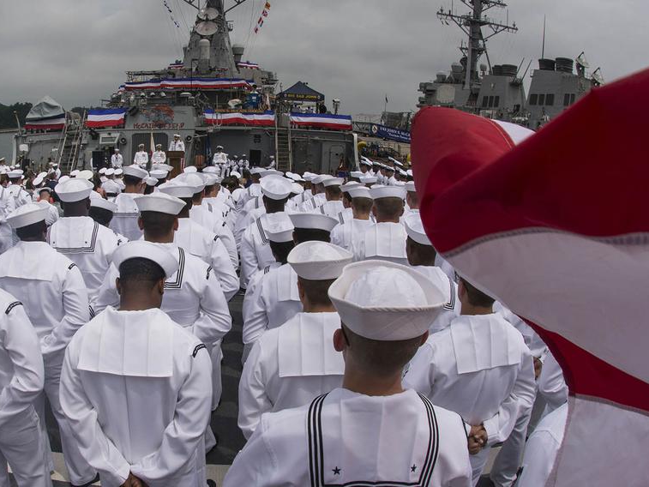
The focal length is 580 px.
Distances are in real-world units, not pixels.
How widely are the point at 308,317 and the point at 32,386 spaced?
163 cm

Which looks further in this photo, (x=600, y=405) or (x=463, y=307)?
(x=463, y=307)

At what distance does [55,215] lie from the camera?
7.93 meters

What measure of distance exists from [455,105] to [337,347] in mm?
41225

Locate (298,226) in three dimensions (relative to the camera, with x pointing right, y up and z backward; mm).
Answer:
(-194, 125, -4377)

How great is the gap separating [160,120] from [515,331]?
2234 cm

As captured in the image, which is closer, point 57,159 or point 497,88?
point 57,159

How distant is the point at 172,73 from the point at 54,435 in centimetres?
2975

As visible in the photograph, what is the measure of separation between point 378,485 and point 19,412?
2.43 meters

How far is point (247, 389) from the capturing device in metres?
2.71

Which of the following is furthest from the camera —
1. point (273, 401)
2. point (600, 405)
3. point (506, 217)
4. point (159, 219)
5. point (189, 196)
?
point (189, 196)

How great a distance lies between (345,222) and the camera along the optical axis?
6.82m

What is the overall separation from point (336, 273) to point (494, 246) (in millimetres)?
1678

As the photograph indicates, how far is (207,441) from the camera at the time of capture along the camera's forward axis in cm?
467

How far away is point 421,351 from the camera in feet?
9.65

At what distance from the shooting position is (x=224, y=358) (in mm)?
6490

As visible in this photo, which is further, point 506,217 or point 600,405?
point 600,405

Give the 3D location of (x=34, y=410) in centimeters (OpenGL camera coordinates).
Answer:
(-175, -101, -350)

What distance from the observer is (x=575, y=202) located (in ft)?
3.13

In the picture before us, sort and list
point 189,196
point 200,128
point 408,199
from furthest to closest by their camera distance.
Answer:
point 200,128 > point 408,199 > point 189,196

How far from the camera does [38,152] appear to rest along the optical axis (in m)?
26.4

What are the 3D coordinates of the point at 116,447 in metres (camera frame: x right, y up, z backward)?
(-1.00, -0.98, -2.79)

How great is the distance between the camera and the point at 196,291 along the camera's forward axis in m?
4.02
